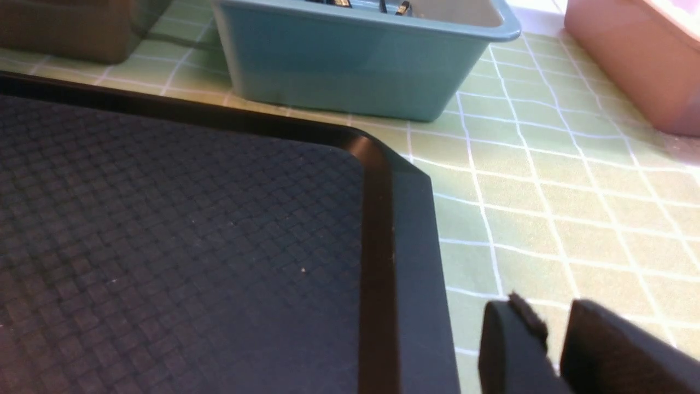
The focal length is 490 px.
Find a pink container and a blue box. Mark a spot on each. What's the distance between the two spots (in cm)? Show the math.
Pink container: pixel (629, 61), depth ≈ 48.1 cm
Blue box: pixel (356, 66), depth ≈ 35.0 cm
Difference across the image ≈ 26.6 cm
Depth difference = 48.1 − 35.0 = 13.1 cm
Straight-line distance = √(difference across the image² + depth difference²) = √(26.6² + 13.1²) = 29.7 cm
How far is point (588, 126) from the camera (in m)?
0.435
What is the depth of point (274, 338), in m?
0.234
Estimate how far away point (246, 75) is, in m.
0.361
